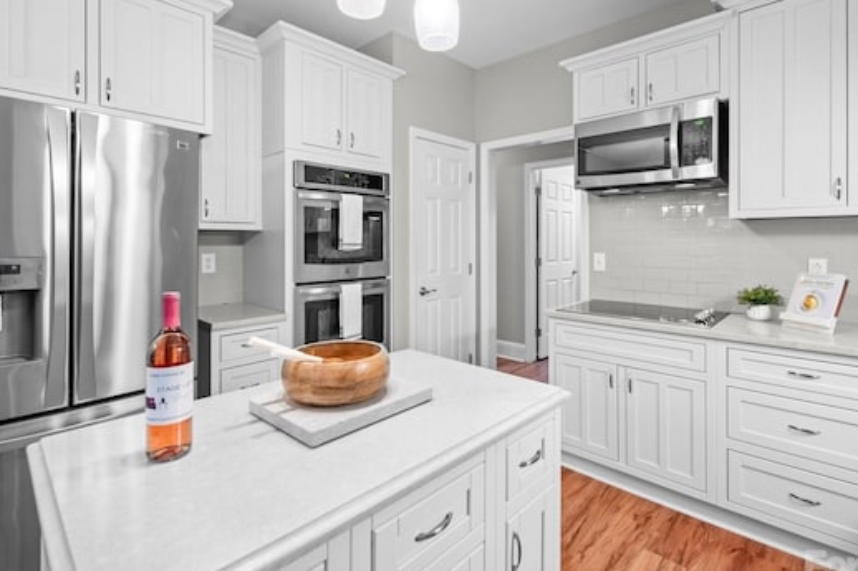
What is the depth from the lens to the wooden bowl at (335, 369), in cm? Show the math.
Opposite edges: (280, 373), (390, 373)
Actual size across the line of sight ≈ 24.3 cm
Apparent size = 390 − 280 = 110 px
Focal length ≈ 470 px
Depth = focal length × actual size / apparent size = 470 × 24.3 / 110 = 103.8 cm
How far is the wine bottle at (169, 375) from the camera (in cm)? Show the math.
Opposite edges: (169, 291), (169, 460)
Actual size across the line of sight ≈ 32.4 cm
Apparent size = 460 − 291 = 169 px
Depth = focal length × actual size / apparent size = 470 × 32.4 / 169 = 90.1 cm
